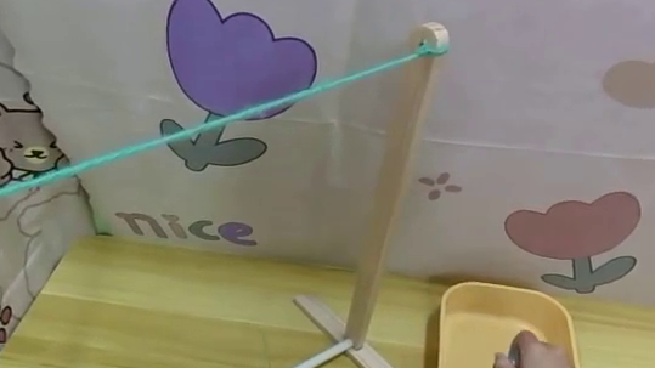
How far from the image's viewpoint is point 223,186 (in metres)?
0.697

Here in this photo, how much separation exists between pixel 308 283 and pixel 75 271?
1.130ft

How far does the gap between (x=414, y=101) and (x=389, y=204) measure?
0.379 feet

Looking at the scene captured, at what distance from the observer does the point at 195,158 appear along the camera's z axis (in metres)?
0.660

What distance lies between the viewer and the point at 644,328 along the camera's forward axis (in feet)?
2.433

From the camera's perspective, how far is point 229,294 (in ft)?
2.544

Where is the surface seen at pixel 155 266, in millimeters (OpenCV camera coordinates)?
(-256, 134, 808)

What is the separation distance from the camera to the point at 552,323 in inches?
27.02

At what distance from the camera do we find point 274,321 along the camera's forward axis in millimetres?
735

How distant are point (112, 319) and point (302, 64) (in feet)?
1.480

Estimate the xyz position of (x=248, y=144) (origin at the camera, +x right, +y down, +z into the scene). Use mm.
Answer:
(-88, -47, 638)

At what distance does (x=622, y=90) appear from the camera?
0.542 m

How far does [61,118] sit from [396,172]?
391 mm

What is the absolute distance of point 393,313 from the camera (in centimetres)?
76.3

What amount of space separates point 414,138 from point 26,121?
455 mm

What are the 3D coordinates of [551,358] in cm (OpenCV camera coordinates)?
(22.0, 18.8, 52.9)

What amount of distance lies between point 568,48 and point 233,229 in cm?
46.8

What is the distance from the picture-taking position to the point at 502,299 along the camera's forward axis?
27.65 inches
